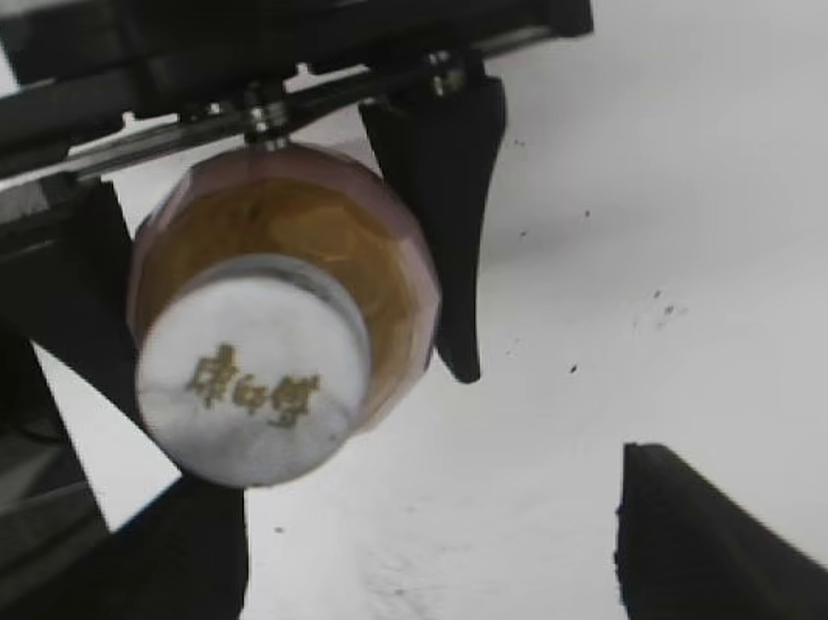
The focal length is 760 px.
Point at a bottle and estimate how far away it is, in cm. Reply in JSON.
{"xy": [285, 288], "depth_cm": 10.2}
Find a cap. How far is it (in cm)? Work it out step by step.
Pixel: (253, 364)
Edges: (172, 456), (343, 286)
Apparent size = sqrt((343 - 172)^2 + (456 - 286)^2) = 241 px
True size ≈ 3.4 cm
Distance = focal length * true size / apparent size = 760 * 3.4 / 241 = 10.7 cm
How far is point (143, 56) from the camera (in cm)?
12.0
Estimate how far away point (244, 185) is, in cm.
14.1
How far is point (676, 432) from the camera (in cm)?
35.7
